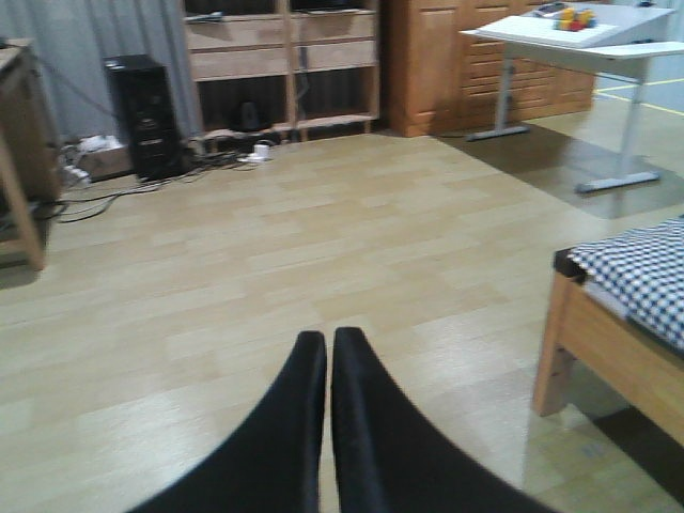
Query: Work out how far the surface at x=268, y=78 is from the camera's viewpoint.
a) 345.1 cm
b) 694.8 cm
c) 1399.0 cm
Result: a)
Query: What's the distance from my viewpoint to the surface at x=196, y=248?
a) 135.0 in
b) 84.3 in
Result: b)
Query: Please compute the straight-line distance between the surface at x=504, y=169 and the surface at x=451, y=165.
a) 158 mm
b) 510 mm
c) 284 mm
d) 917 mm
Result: c)
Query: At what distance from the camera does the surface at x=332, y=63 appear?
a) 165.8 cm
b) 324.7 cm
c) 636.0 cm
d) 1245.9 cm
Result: b)
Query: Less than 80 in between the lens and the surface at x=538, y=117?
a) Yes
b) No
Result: b)
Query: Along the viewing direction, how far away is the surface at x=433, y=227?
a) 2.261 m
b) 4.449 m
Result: a)
